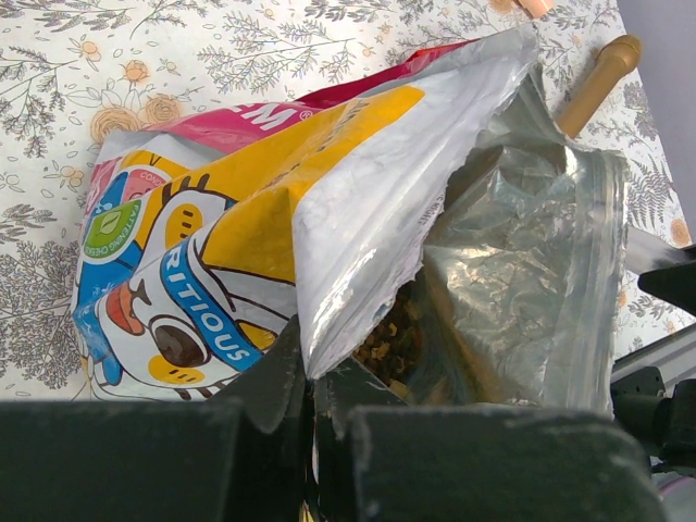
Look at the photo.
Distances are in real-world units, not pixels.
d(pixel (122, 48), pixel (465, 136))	36 cm
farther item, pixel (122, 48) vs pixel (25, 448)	pixel (122, 48)
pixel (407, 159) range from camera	12 cm
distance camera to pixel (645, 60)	72 cm
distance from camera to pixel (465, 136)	13 cm
